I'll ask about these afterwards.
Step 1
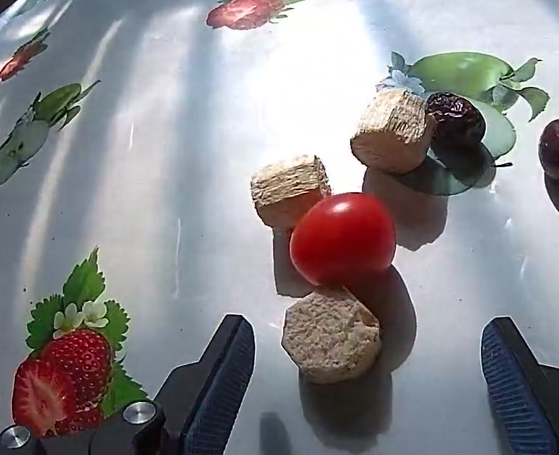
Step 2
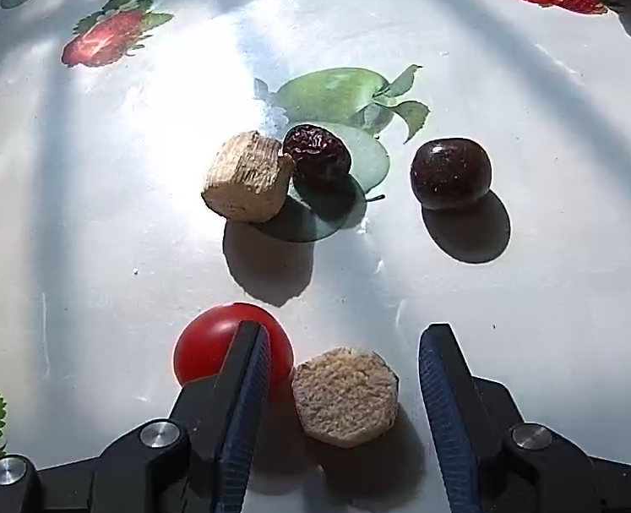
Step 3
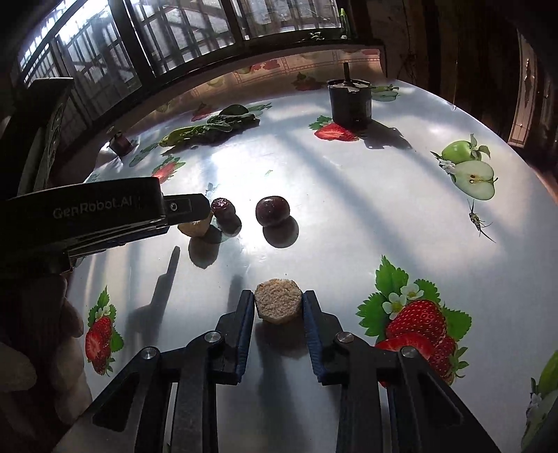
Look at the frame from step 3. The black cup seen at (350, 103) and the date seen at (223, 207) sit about 8.0 inches from each other.
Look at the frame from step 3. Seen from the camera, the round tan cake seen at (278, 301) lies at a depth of 4.4 inches.
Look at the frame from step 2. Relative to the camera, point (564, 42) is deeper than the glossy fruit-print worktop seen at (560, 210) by 1.8 inches.
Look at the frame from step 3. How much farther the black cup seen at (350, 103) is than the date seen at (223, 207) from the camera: 1.6 inches.
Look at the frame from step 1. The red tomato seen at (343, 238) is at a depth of 5.0 inches.
